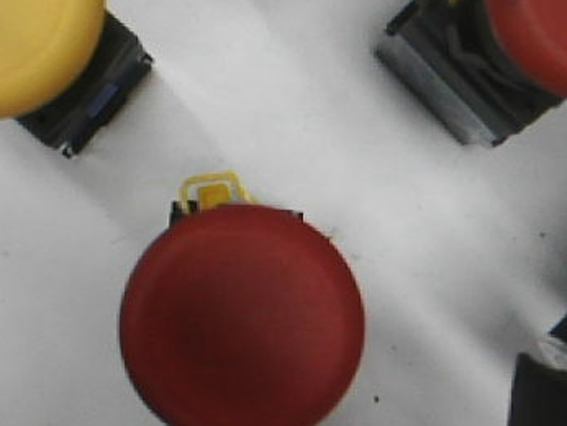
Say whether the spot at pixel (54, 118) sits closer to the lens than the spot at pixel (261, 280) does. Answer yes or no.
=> No.
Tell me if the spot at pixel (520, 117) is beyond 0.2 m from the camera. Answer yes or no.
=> No.
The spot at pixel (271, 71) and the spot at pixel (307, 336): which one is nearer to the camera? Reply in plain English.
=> It looks like the spot at pixel (307, 336) is nearer.
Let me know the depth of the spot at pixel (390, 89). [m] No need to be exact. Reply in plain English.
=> The spot at pixel (390, 89) sits about 0.20 m away.
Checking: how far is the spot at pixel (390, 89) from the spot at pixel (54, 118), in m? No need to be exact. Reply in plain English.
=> I get 0.08 m.
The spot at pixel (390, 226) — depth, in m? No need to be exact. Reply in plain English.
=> Close to 0.20 m.
